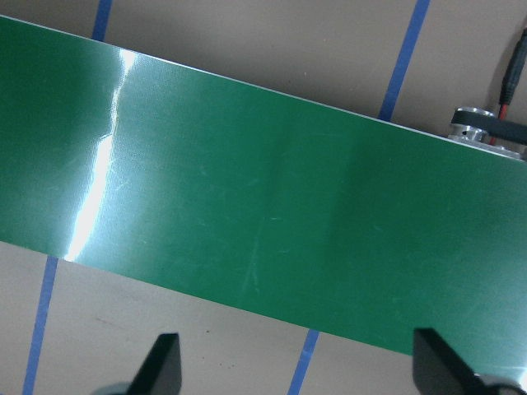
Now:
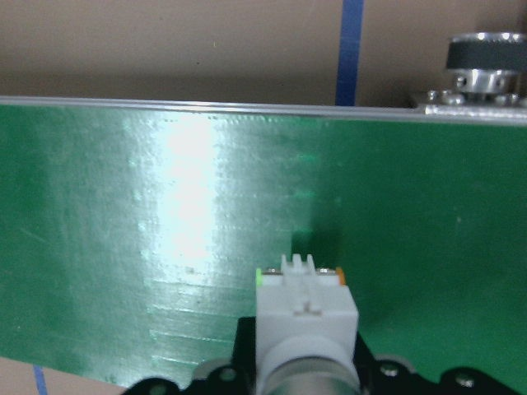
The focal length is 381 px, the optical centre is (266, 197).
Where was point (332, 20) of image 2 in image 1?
[382, 81]
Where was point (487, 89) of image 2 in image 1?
[475, 138]
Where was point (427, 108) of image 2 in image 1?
[451, 140]
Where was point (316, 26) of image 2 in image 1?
[372, 82]
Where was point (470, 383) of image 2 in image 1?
on the gripper
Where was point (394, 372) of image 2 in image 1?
on the gripper
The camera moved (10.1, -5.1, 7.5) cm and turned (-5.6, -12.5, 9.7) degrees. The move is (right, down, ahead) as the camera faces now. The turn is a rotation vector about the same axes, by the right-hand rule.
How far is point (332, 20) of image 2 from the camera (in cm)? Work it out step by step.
Same point in image 1: (382, 81)
Lens distortion: small
Corrected for the turn = (382, 81) rotated by (5.6, 12.5, -9.7) degrees = (459, -3)
Shift in x = 459 - 332 = 127 px
Pixels from centre = 459 - 266 = 193 px
Depth = (focal length × move right - pixels from centre × move ahead) / shift = (381 × 10.1 - 193 × 7.5) / 127 = (3848.1 - 1447.5) / 127 = 2400.6 / 127 = 18.9 cm
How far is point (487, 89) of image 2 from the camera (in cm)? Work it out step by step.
Same point in image 1: (475, 138)
Lens distortion: small
Corrected for the turn = (475, 138) rotated by (5.6, 12.5, -9.7) degrees = (588, 37)
Shift in x = 588 - 487 = 101 px
Pixels from centre = 588 - 266 = 322 px
Depth = (focal length × move right - pixels from centre × move ahead) / shift = (381 × 10.1 - 322 × 7.5) / 101 = (3848.1 - 2415) / 101 = 1433.1 / 101 = 14.2 cm
